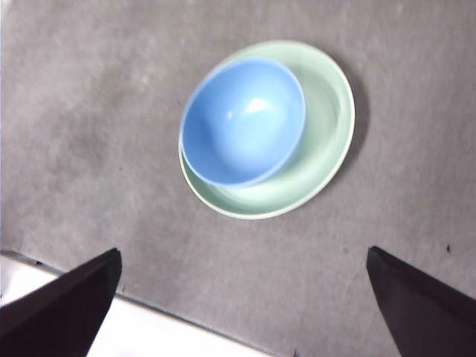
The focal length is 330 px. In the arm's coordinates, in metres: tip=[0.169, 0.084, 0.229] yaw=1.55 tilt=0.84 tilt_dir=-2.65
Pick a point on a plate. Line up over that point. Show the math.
Plate: at (327, 126)
Spot straight below the gripper: (358, 281)
Gap right in the image ≈ -0.013 m
Gap up in the image ≈ 0.153 m
Image right, in the arm's axes = (cos(yaw), sin(yaw)) = (cos(1.55), sin(1.55)) = (0.021, 1.000)
Image up, in the arm's axes = (-sin(yaw), cos(yaw)) = (-1.000, 0.021)
Move = gap right * image right + gap up * image up = -0.013 * (0.021, 1.000) + 0.153 * (-1.000, 0.021) = (-0.153, -0.010) m
Target = tip + move = (0.169, 0.084) + (-0.153, -0.010) = (0.016, 0.074) m
Distance to move = sqrt((-0.153)^2 + (-0.010)^2) = 0.153 m
Already lined up (within 0.02 m)? 0.153 >= 0.02, so no
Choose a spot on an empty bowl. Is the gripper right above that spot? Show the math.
Empty bowl: at (243, 121)
Spot straight below the gripper: (358, 281)
Gap right in the image ≈ -0.109 m
Gap up in the image ≈ 0.180 m
Image right, in the arm's axes = (cos(yaw), sin(yaw)) = (cos(1.55), sin(1.55)) = (0.021, 1.000)
Image up, in the arm's axes = (-sin(yaw), cos(yaw)) = (-1.000, 0.021)
Move = gap right * image right + gap up * image up = -0.109 * (0.021, 1.000) + 0.180 * (-1.000, 0.021) = (-0.182, -0.105) m
Target = tip + move = (0.169, 0.084) + (-0.182, -0.105) = (-0.013, -0.021) m
Distance to move = sqrt((-0.182)^2 + (-0.105)^2) = 0.210 m
Lined up (within 0.02 m)? 0.210 >= 0.02, so no
